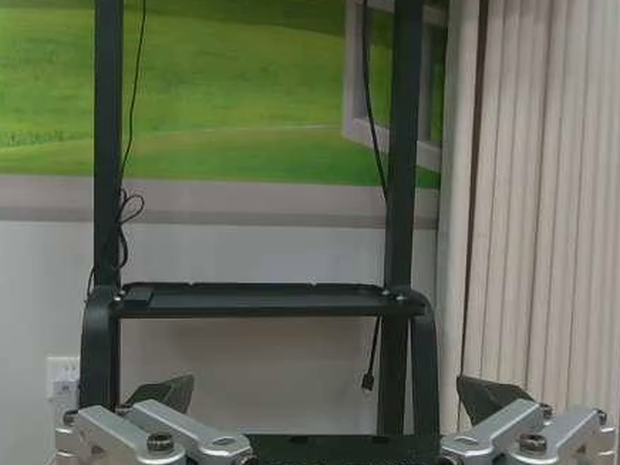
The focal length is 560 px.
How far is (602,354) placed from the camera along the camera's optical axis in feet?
3.535

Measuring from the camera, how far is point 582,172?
105.1 centimetres

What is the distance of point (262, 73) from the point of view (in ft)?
3.513

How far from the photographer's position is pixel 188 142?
1.054m

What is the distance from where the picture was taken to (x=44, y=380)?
102.8 cm

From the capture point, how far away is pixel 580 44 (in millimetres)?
1041

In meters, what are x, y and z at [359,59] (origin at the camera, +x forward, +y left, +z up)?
(1.103, -0.095, 0.338)

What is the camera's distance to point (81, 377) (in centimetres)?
78.4

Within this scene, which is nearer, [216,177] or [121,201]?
[121,201]

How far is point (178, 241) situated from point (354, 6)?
0.567 m

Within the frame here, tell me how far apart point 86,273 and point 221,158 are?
1.096 feet

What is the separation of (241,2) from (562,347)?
895 mm

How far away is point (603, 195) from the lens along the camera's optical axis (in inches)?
41.81

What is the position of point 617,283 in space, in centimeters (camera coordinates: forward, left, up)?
(107.8, -59.6, -10.0)

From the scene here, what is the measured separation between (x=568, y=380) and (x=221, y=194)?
76.1 cm

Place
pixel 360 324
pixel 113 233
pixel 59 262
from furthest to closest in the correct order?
1. pixel 360 324
2. pixel 59 262
3. pixel 113 233

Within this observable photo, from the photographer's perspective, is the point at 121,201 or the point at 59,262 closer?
the point at 121,201
